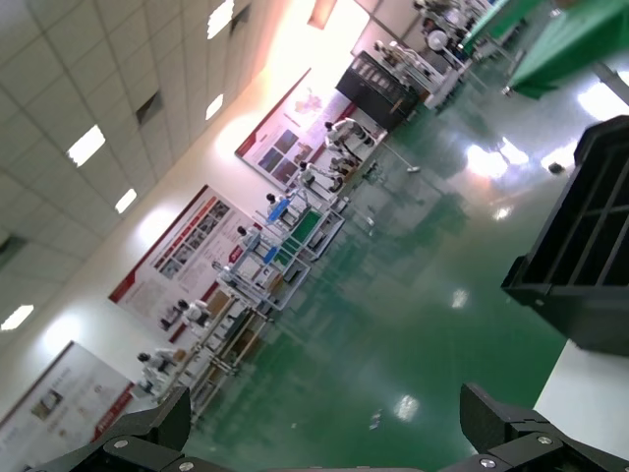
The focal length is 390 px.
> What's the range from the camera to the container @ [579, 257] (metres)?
roughly 0.54 m
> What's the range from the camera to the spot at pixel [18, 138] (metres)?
roughly 3.59 m
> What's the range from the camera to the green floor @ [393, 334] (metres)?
roughly 2.96 m
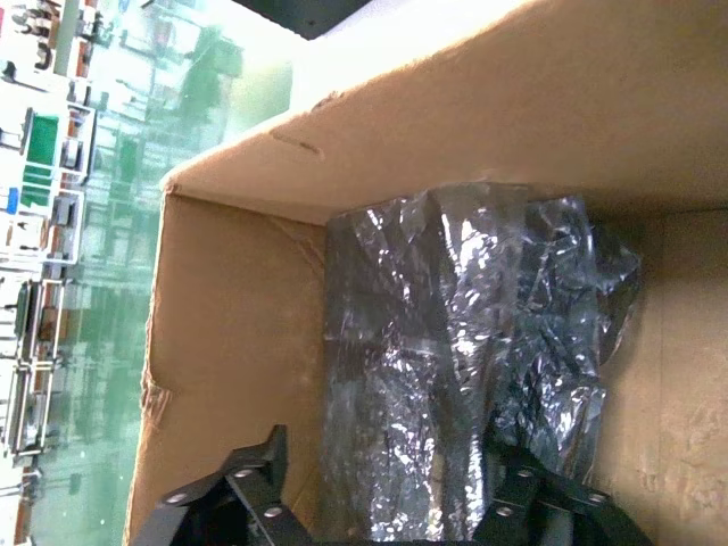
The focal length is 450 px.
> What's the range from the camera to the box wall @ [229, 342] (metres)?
roughly 0.25 m
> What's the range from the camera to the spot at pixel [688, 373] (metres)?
roughly 0.18 m
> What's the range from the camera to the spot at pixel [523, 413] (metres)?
roughly 0.21 m
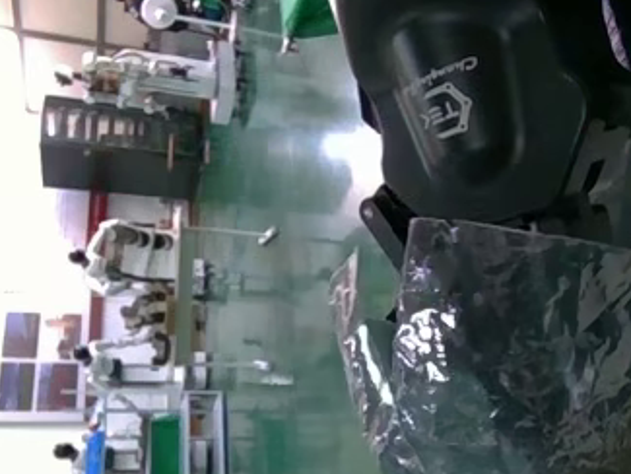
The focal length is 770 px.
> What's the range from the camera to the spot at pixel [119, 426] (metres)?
roughly 6.63 m
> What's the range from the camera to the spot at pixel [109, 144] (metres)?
roughly 7.64 m
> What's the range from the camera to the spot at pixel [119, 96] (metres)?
roughly 7.02 m
